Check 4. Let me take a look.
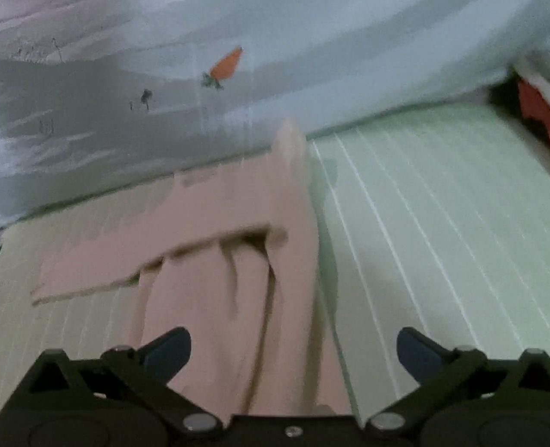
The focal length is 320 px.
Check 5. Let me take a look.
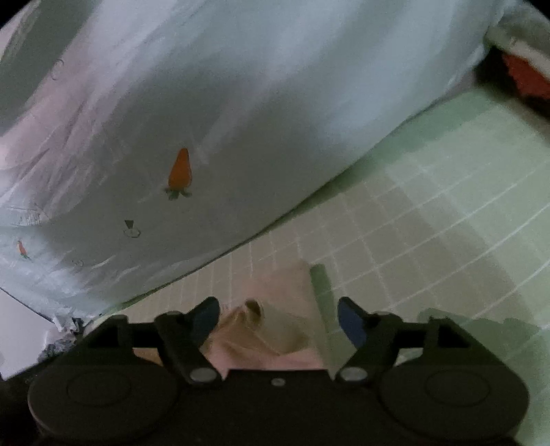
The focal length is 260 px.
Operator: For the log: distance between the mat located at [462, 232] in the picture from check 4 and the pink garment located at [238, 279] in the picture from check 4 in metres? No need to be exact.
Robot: Approx. 0.22 m
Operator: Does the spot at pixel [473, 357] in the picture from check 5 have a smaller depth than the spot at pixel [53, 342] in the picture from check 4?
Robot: Yes
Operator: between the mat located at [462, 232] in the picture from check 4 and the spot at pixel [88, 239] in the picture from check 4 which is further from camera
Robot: The spot at pixel [88, 239] in the picture from check 4
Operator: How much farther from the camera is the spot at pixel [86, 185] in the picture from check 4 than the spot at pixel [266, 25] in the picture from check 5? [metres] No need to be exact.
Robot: 0.33 m
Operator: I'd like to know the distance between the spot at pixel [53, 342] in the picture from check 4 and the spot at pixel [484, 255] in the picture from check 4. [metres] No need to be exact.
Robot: Approx. 0.46 m
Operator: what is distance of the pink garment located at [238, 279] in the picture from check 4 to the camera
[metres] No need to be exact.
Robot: Approx. 0.29 m
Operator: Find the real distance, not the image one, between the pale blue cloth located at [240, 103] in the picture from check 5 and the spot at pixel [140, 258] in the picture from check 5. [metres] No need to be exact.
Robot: Approx. 0.29 m
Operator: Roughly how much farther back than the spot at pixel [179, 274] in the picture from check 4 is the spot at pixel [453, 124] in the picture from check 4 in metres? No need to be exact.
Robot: Approx. 0.15 m
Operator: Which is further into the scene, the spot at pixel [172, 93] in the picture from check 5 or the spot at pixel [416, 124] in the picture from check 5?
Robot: The spot at pixel [416, 124] in the picture from check 5
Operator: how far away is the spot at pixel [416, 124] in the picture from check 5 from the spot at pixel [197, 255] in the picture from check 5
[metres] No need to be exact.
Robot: Approx. 0.39 m
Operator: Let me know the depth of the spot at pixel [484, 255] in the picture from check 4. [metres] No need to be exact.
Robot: Approx. 0.25 m
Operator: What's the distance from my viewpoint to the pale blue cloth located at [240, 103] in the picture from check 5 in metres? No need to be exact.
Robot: Approx. 0.22 m
